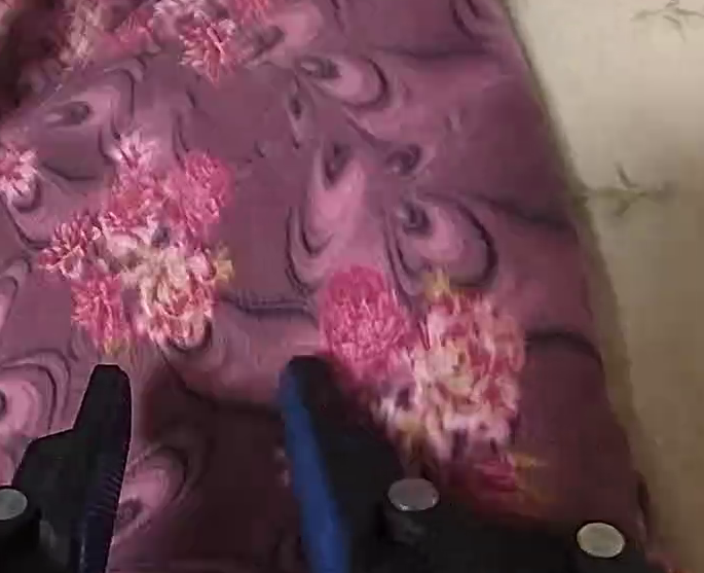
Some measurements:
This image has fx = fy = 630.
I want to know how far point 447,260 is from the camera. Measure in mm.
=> roughly 106 millimeters
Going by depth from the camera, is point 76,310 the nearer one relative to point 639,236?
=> no
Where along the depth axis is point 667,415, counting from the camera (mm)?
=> roughly 94 millimeters
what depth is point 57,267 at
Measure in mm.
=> roughly 151 millimeters
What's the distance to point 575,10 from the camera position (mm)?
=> roughly 144 millimeters
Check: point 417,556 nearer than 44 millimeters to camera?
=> no
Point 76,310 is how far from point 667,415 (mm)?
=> roughly 129 millimeters
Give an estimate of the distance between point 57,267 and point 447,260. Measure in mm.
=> roughly 102 millimeters
